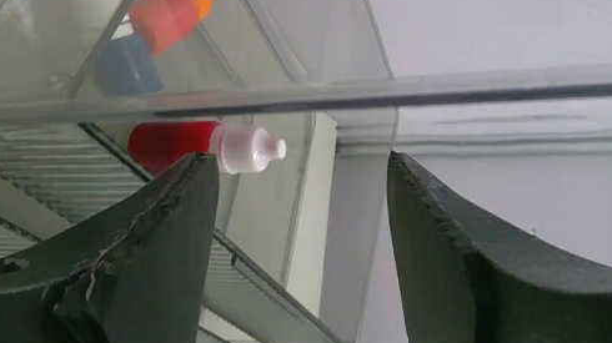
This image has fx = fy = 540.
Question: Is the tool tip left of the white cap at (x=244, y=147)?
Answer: Nope

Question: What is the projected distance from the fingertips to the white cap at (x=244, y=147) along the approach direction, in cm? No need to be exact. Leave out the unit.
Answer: 2

